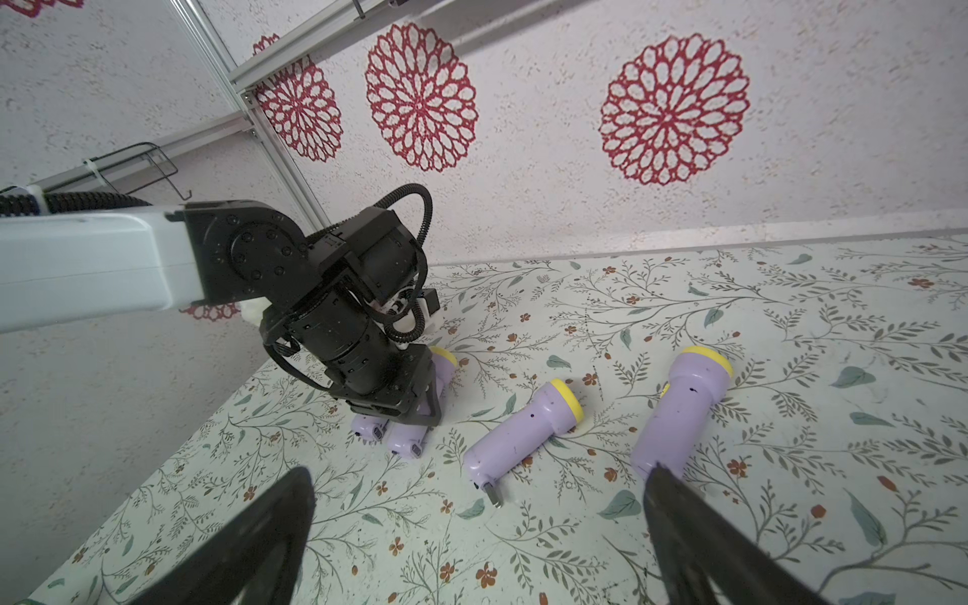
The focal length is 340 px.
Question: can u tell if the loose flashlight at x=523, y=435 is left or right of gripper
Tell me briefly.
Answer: Easy: right.

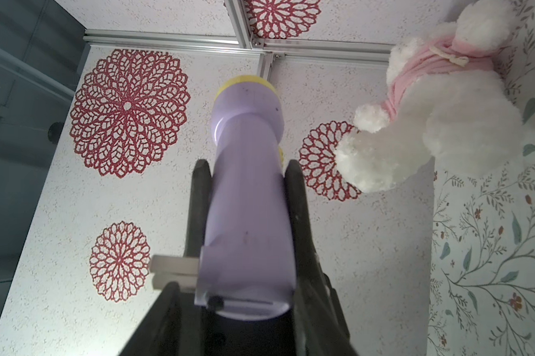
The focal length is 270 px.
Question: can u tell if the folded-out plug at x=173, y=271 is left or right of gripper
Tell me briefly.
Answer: Easy: left.

